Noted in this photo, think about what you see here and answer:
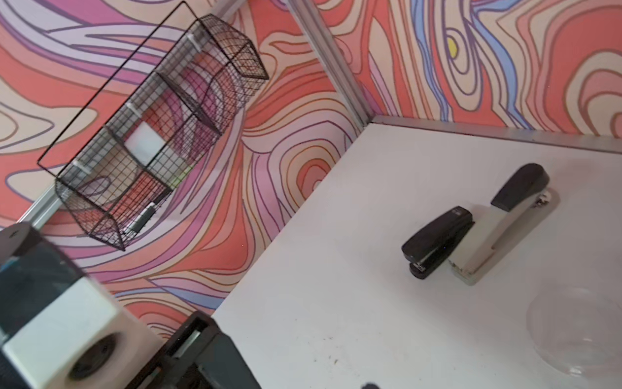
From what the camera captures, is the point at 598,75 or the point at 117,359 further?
the point at 598,75

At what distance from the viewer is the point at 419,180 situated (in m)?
0.609

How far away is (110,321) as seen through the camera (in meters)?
0.106

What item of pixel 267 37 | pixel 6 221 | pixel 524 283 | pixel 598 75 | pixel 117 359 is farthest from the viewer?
pixel 267 37

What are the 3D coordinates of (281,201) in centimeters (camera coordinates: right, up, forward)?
(-7.7, -1.8, 79.7)

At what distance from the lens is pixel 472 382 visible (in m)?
0.375

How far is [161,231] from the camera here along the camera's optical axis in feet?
2.165

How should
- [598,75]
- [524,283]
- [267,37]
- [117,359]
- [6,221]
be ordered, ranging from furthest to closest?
[267,37], [6,221], [598,75], [524,283], [117,359]

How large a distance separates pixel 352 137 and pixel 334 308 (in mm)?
455

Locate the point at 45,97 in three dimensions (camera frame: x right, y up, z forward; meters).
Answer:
(-0.435, 0.148, 0.504)

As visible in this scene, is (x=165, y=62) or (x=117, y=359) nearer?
(x=117, y=359)

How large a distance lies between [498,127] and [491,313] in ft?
1.038

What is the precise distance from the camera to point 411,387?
400 millimetres

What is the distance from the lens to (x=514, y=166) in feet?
1.724

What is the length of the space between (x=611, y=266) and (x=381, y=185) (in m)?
0.336

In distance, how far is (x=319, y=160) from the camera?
2.705 feet

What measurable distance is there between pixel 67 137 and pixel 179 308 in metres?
0.403

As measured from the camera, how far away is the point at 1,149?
485mm

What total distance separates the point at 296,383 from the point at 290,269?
20.8 cm

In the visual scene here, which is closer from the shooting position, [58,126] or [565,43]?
[565,43]

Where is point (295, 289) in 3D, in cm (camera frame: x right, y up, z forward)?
(-3.1, -16.4, 60.3)

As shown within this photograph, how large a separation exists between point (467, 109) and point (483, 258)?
0.291 m

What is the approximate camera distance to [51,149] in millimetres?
521
